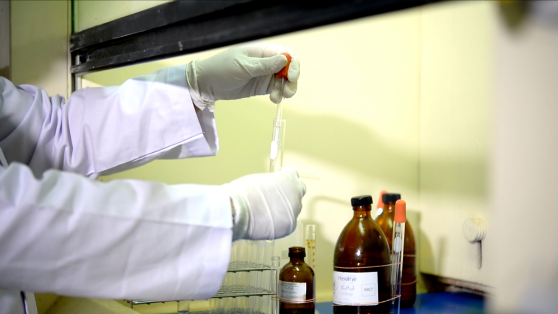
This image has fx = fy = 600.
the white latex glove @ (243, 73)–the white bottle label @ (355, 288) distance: 31.2 centimetres
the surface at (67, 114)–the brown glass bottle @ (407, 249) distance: 54.6 centimetres
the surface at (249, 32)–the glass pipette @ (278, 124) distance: 29.9 centimetres
